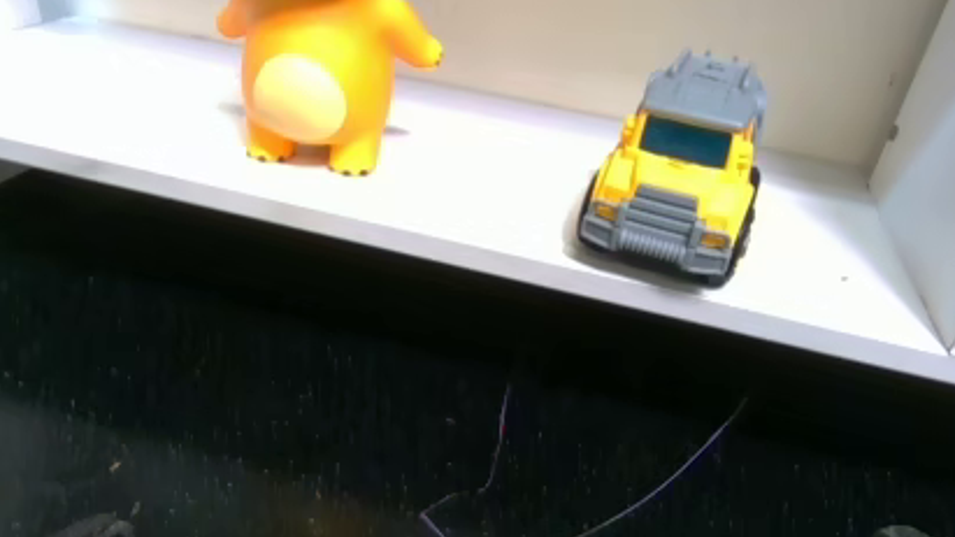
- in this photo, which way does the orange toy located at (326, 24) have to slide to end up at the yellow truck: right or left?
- right
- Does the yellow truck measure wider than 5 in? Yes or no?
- no
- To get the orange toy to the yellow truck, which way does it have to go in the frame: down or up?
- down
